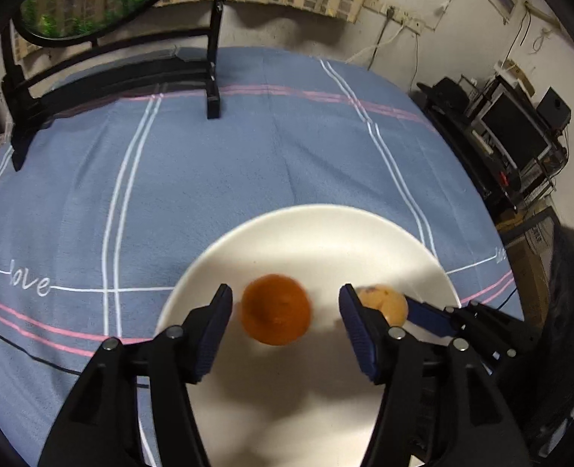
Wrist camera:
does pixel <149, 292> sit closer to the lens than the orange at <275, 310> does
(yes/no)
no

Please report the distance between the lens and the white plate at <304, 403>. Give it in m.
0.132 metres

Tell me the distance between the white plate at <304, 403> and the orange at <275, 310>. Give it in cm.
8.5 centimetres

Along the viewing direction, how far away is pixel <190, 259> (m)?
0.165 metres

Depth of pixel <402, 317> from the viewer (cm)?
13.1 centimetres

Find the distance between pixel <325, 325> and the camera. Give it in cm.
16.2 centimetres

